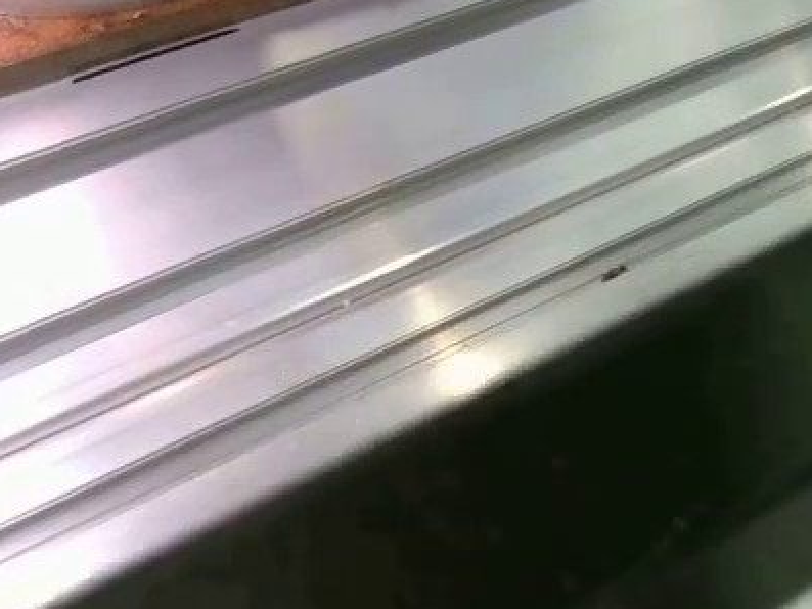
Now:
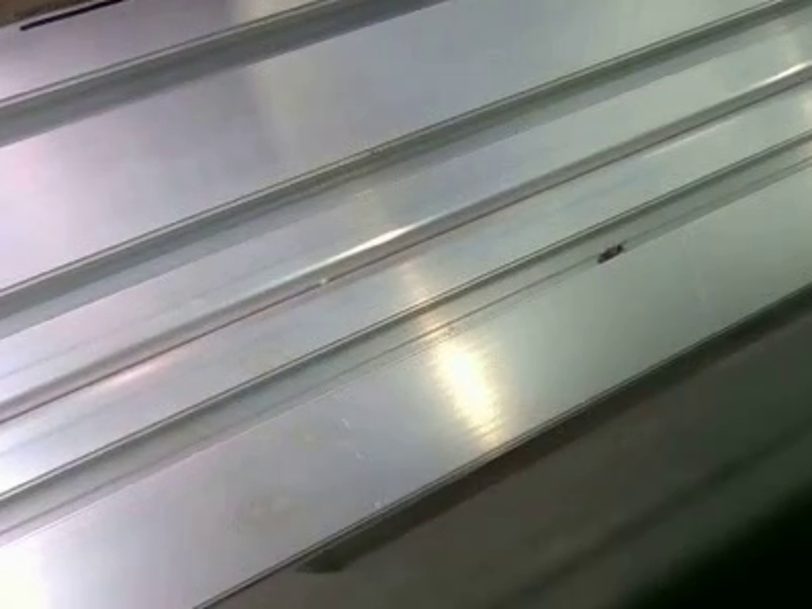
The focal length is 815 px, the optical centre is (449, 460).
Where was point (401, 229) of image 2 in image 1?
[417, 254]
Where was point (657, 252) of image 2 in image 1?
[662, 270]
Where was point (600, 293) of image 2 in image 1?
[605, 309]
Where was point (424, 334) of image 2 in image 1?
[438, 349]
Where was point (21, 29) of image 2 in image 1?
[74, 82]
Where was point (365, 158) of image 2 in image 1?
[384, 188]
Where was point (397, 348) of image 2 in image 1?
[413, 363]
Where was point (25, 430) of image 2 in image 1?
[78, 438]
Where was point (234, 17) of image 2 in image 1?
[264, 65]
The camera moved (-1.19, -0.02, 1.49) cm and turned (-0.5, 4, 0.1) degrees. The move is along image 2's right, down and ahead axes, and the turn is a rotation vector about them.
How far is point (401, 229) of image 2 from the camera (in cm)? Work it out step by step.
In image 1: (417, 254)
Lens distortion: small
With the camera's turn undone = (417, 254) rotated by (0.5, -4, -0.1) degrees = (359, 245)
Parallax in x = 359 - 401 = -42 px
Pixels from centre = 359 - 449 = -90 px
Depth = (focal length * move right - pixels from centre * move ahead) / parallax = (815 * (-1.19) - (-90) * 1.49) / (-42) = (-969.85 - (-134.1)) / (-42) = -835.75 / (-42) = 19.9 cm
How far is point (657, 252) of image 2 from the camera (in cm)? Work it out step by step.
In image 1: (662, 270)
Lens distortion: small
With the camera's turn undone = (662, 270) rotated by (0.5, -4, -0.1) degrees = (602, 265)
Parallax in x = 602 - 657 = -55 px
Pixels from centre = 602 - 449 = 153 px
Depth = (focal length * move right - pixels from centre * move ahead) / parallax = (815 * (-1.19) - 153 * 1.49) / (-55) = (-969.85 - 227.97) / (-55) = -1197.82 / (-55) = 21.8 cm
